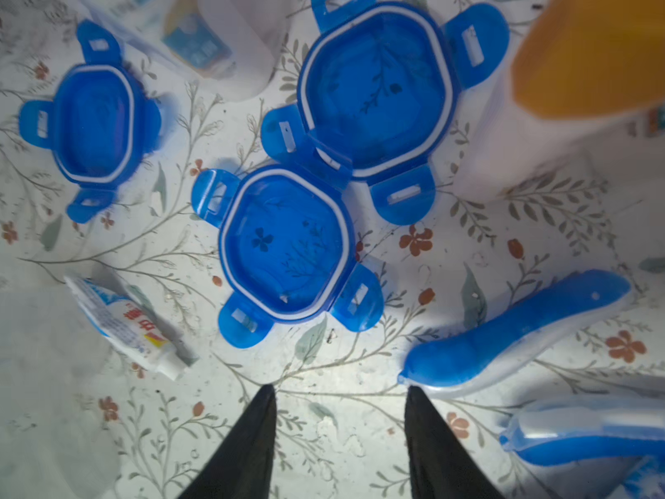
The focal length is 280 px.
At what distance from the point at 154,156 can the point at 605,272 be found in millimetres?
268

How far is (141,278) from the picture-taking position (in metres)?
0.21

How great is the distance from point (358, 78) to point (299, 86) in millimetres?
34

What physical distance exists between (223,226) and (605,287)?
0.20 meters

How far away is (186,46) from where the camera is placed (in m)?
0.12

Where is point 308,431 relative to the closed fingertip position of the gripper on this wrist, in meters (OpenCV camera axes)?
(-0.018, 0.056, 0.080)

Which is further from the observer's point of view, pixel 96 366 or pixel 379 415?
pixel 96 366

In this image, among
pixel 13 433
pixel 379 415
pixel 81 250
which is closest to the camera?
pixel 379 415

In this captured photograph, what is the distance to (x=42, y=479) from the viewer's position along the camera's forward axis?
9.67 inches

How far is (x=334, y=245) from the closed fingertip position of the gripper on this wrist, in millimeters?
83

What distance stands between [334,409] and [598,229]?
16.5 centimetres

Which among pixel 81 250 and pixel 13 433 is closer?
pixel 81 250

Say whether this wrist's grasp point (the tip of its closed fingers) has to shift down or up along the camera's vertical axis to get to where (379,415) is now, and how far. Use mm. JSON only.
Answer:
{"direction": "down", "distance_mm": 41}

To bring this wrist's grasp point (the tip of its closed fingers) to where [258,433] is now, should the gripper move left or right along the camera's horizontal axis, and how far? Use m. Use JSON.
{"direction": "left", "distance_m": 0.023}

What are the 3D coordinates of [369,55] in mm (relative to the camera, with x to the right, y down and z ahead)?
(21, -100, 151)

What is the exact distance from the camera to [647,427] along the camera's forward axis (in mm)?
116

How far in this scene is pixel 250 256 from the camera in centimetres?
17.9

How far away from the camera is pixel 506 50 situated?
129 millimetres

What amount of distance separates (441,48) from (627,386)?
177mm

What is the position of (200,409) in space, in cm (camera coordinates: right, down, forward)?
(-9.1, 10.3, 19.8)

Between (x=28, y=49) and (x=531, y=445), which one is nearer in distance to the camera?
(x=531, y=445)

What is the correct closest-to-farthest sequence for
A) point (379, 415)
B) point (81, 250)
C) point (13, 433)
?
point (379, 415), point (81, 250), point (13, 433)

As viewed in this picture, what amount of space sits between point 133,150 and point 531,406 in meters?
0.28

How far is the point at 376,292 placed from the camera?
15.0cm

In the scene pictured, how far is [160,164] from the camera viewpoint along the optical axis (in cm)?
19.8

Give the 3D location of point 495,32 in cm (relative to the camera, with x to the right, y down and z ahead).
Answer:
(7.8, -9.7, 12.9)

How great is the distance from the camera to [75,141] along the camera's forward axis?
215mm
